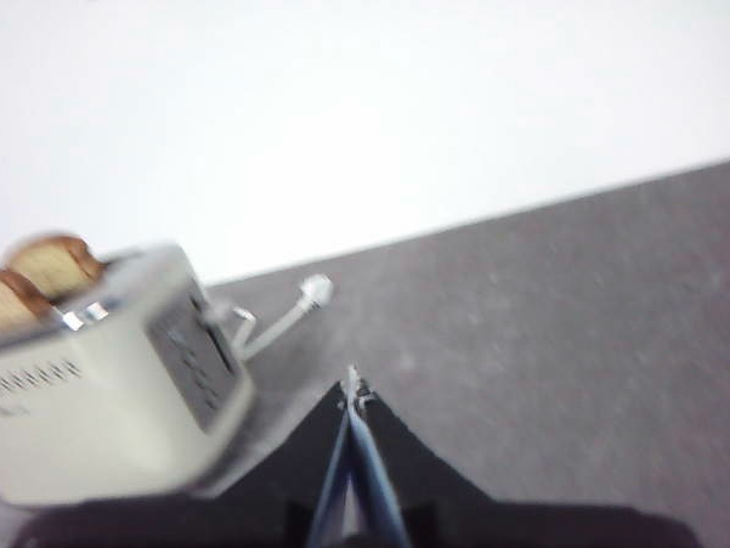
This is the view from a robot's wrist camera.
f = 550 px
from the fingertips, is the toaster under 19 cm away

no

